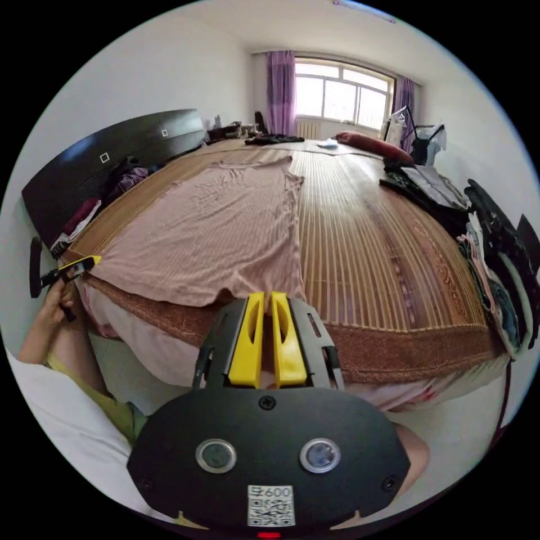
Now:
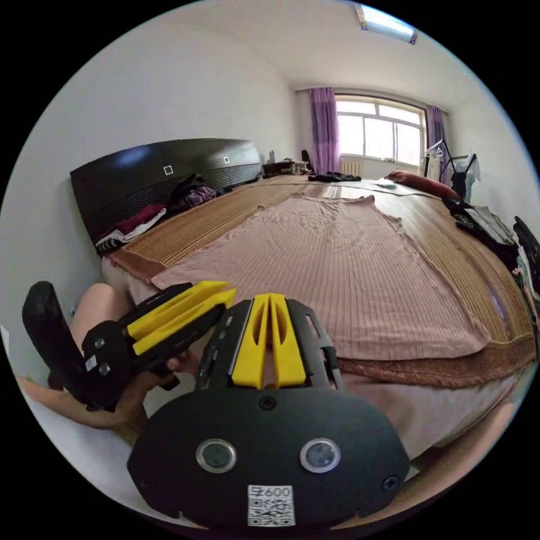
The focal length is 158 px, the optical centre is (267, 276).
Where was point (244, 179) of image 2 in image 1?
[185, 149]
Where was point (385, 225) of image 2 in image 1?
[277, 185]
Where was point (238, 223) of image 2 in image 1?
[147, 206]
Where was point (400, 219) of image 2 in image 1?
[302, 178]
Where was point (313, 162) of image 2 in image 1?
[267, 123]
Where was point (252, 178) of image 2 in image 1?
[194, 146]
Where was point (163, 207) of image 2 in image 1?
[98, 199]
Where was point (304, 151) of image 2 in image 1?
[257, 113]
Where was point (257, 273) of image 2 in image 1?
[135, 252]
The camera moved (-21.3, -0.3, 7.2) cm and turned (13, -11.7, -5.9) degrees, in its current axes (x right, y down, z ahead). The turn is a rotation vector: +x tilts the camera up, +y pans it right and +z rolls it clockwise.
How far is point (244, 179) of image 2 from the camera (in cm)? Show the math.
In image 1: (185, 149)
Lens distortion: too large to triangulate
Depth ≈ 179.9 cm
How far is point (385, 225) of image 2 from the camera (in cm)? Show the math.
In image 1: (277, 185)
Lens distortion: too large to triangulate
Depth ≈ 39.3 cm
